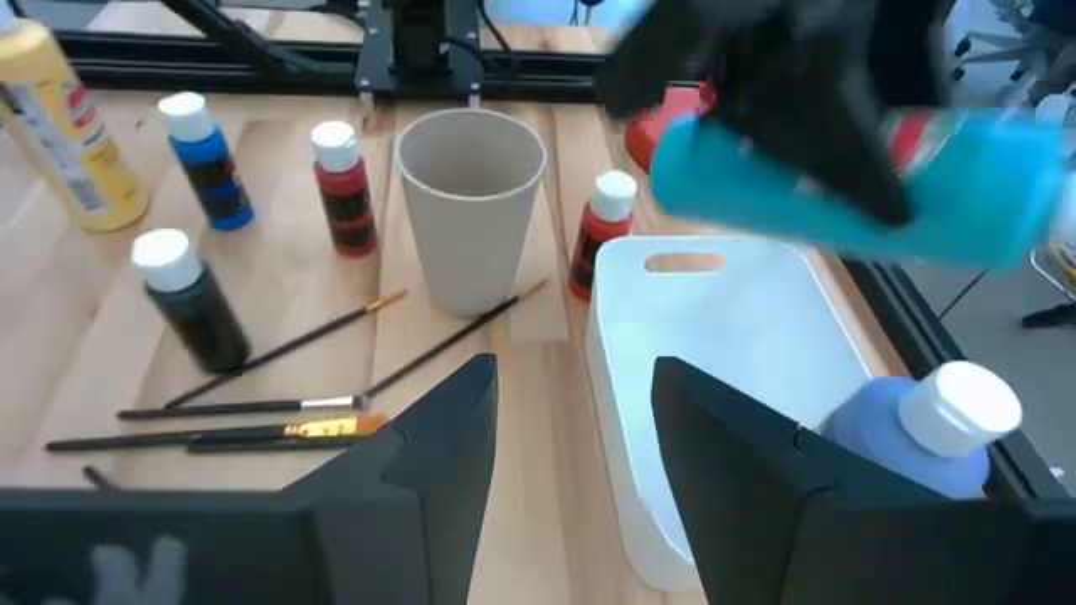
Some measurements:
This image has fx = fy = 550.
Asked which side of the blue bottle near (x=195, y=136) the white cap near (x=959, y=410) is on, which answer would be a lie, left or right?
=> left
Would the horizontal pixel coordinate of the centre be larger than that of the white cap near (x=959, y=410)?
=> no
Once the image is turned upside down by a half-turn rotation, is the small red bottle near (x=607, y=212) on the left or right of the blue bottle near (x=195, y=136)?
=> left
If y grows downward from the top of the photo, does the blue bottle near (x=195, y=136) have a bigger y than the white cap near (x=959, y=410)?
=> no
